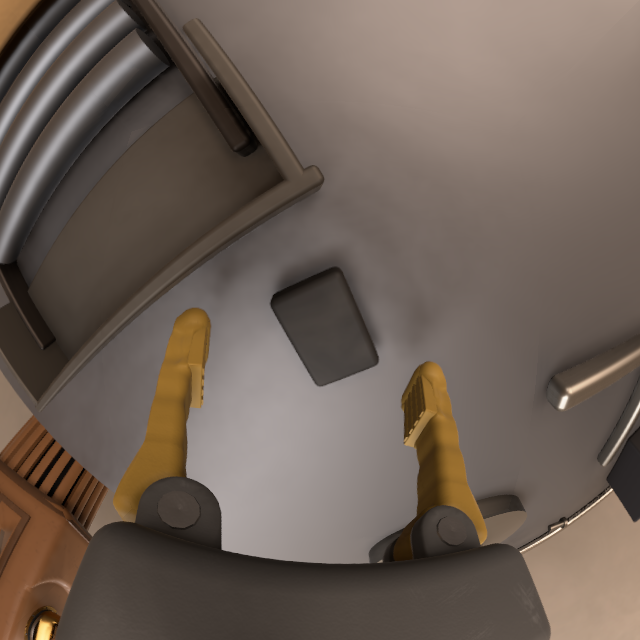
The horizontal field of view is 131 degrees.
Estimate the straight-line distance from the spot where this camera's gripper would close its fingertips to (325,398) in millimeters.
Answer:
55

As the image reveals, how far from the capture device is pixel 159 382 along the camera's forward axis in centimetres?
7.7

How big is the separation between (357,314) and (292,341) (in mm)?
36

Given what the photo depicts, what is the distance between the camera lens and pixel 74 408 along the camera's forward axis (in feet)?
0.621

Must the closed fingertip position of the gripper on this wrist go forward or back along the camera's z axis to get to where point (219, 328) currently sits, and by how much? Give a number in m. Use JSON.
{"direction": "forward", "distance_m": 0.022}

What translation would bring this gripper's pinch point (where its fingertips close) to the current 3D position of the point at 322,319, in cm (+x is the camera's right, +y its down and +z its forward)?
(0.4, -2.0, 0.4)

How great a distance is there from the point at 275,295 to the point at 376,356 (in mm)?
64

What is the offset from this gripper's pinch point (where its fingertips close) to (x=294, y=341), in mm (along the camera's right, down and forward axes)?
(-10, -9, 10)

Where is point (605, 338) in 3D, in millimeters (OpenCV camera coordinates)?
(280, 18, 170)

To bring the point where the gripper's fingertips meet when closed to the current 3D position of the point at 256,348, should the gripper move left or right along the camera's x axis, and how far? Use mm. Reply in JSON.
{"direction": "left", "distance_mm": 34}

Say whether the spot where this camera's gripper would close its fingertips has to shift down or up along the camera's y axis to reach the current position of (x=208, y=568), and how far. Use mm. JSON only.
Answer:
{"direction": "down", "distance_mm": 16}

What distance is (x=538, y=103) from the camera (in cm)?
9.7

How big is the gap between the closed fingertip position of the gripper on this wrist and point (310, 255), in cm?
5.3

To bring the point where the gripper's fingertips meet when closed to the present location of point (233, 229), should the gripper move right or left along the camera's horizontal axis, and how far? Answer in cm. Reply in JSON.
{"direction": "left", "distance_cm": 2.4}

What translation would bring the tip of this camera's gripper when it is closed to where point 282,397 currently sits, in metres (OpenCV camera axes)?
(-0.021, 0.031, 0.044)

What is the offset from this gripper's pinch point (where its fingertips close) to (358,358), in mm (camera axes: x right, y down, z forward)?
(24, 1, 14)

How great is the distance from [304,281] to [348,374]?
0.057 meters

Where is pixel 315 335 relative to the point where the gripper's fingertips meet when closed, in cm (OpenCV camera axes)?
(0.1, -1.2, 0.8)

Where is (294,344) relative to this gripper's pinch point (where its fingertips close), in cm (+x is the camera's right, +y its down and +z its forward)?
(-1.0, -0.7, 1.1)

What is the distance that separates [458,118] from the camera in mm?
108
